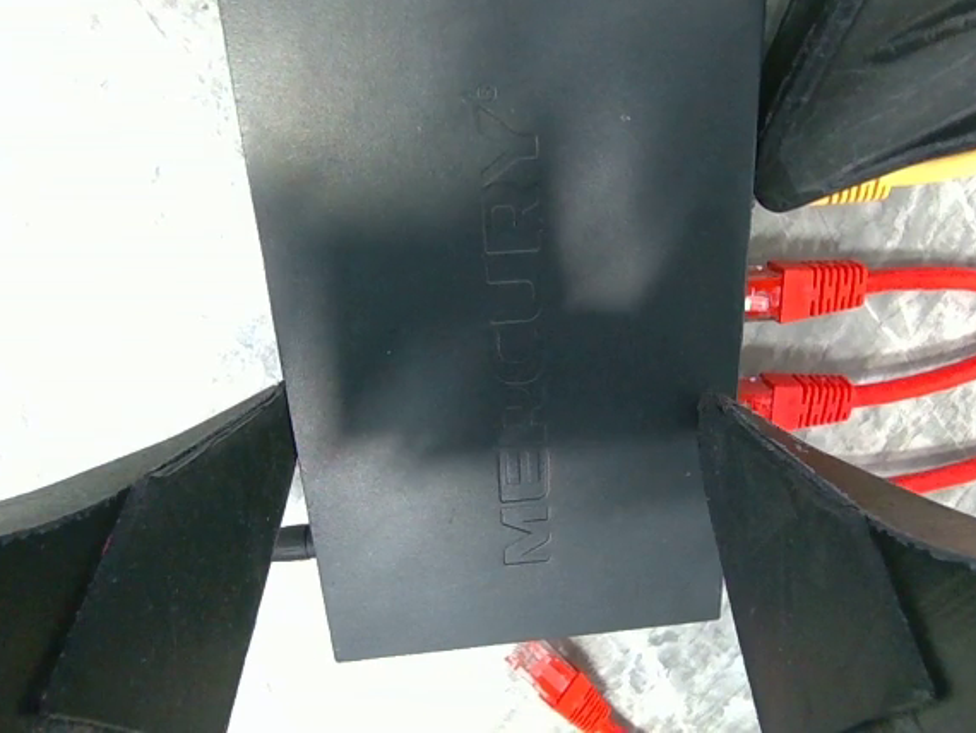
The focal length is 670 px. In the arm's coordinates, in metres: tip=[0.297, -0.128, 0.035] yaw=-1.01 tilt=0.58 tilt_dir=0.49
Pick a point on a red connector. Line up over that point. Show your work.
Red connector: at (564, 689)
Spot straight below the gripper: (503, 405)
Error right in the image ≈ 0.018 m
Error up in the image ≈ -0.106 m
Image right, in the arm's axes = (cos(yaw), sin(yaw)) = (cos(-1.01), sin(-1.01)) = (0.532, -0.847)
Image up, in the arm's axes = (-sin(yaw), cos(yaw)) = (0.847, 0.532)
Move = error right * image right + error up * image up = 0.018 * (0.532, -0.847) + (-0.106) * (0.847, 0.532) = (-0.080, -0.072) m
Goal = tip + move = (0.297, -0.128) + (-0.080, -0.072) = (0.217, -0.200) m
Distance to move = sqrt((-0.080)^2 + (-0.072)^2) = 0.108 m
Lined up before moving (within 0.02 m)? 0.108 >= 0.02, so no
